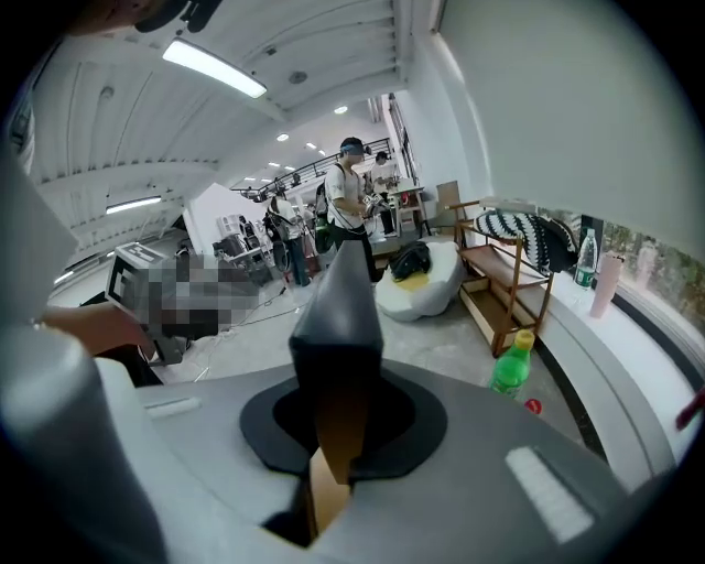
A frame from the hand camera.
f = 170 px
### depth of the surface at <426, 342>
about 104.5 cm

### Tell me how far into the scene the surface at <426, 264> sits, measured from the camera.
about 147.6 cm

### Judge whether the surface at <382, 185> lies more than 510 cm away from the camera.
no

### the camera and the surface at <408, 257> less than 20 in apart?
no

